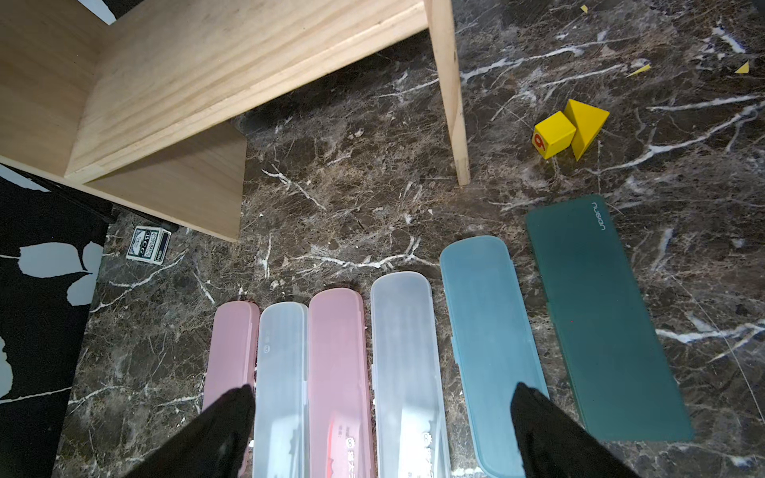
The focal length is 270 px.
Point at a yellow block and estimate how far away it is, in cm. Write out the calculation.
Pixel: (554, 132)
Edges: (544, 120), (562, 150)
Size in pixels = √((562 - 544)² + (150 - 120)²) = 35 px
Physical size ≈ 3.7 cm
Distance from the camera = focal length × physical size / size in pixels = 270 × 3.7 / 35 = 28.5 cm
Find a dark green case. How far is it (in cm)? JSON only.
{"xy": [622, 381], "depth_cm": 22.3}
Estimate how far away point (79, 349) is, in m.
0.57
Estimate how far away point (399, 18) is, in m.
0.16
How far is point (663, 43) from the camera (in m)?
0.30
